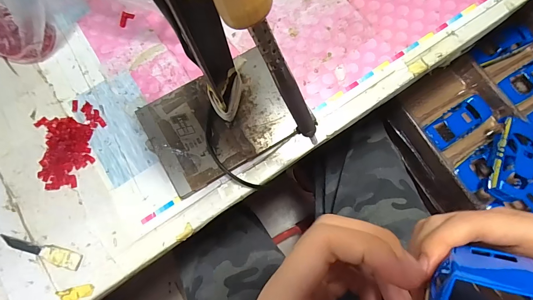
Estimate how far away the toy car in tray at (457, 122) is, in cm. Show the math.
Edge pixels: (430, 141), (487, 103)
Actual size ≈ 11.4 cm
Size in the image = √((487 − 430)² + (141 − 103)²) = 69 px
Focal length ≈ 300 px
Distance = focal length × actual size / size in the image = 300 × 11.4 / 69 = 49.6 cm
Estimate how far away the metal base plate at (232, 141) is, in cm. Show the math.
Edge pixels: (153, 153), (276, 88)
Actual size ≈ 13.7 cm
Size in the image = √((276 − 153)² + (153 − 88)²) = 139 px
Distance = focal length × actual size / size in the image = 300 × 13.7 / 139 = 29.6 cm
